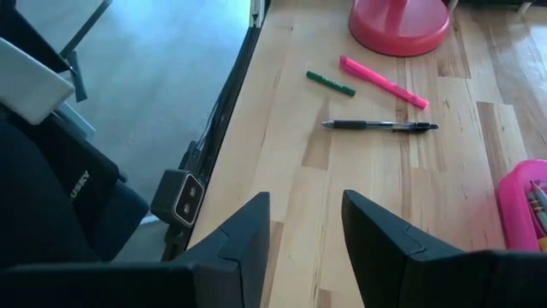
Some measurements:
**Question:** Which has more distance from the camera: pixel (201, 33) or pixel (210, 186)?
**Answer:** Pixel (201, 33).

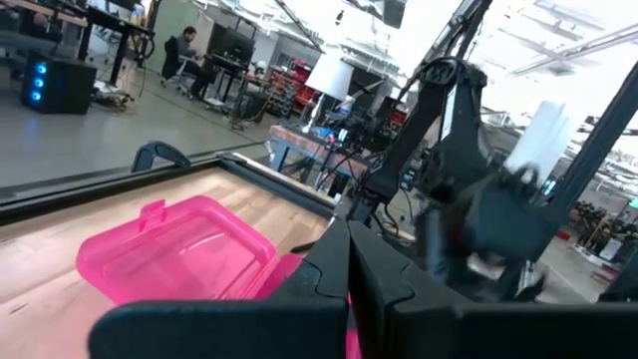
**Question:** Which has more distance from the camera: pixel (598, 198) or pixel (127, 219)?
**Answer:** Pixel (598, 198).

